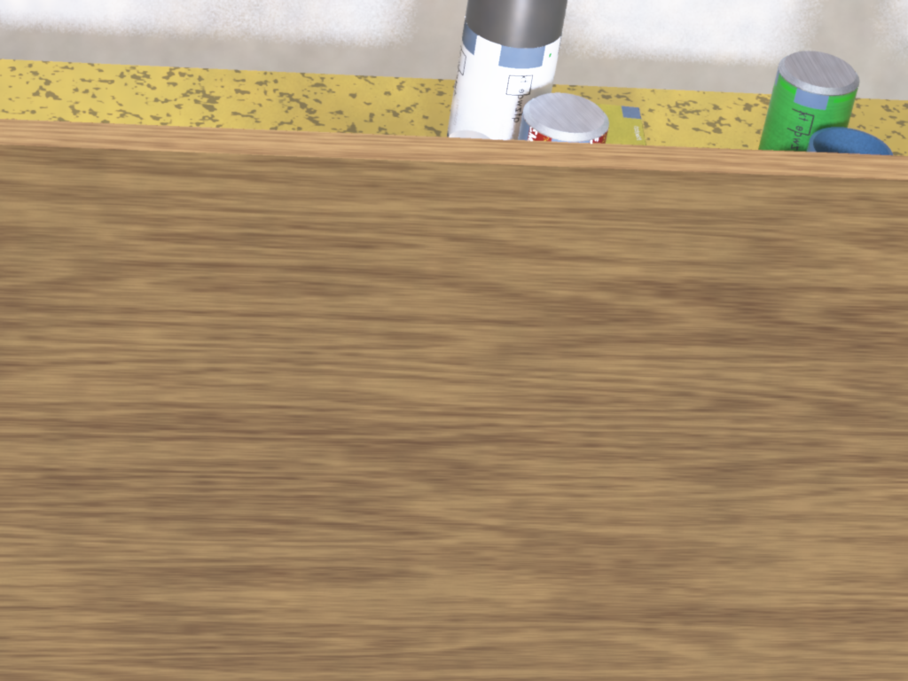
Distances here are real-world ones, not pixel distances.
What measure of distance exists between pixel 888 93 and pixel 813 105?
0.480 meters

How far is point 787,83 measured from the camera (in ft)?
6.407

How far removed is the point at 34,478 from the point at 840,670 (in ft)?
1.407

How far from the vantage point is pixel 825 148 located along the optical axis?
1953mm

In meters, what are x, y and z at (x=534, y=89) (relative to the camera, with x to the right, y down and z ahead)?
(0.062, -0.194, 1.899)

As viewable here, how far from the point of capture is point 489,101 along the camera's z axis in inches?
74.83

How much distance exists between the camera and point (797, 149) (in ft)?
6.476

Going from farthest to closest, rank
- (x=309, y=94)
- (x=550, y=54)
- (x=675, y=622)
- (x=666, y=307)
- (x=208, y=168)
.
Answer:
(x=309, y=94)
(x=550, y=54)
(x=675, y=622)
(x=666, y=307)
(x=208, y=168)

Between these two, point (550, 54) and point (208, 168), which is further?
point (550, 54)

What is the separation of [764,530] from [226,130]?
13.54 inches

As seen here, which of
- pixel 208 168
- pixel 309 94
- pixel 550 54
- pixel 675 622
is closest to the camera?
pixel 208 168

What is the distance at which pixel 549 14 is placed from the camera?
1862mm

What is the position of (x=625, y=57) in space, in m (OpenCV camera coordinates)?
(0.163, -0.270, 2.338)

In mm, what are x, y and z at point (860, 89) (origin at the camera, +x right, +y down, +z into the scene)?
(397, -245, 2397)

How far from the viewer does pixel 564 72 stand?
2339 millimetres

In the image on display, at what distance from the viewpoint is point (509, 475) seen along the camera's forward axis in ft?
3.769

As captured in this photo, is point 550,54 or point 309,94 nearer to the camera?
point 550,54

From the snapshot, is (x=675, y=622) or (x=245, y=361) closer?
(x=245, y=361)

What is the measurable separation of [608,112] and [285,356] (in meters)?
0.987

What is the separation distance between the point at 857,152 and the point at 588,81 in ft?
1.471

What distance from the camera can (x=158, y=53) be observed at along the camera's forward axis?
7.436 feet

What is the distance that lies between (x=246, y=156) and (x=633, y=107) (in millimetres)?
1056

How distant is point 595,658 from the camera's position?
123.0 cm
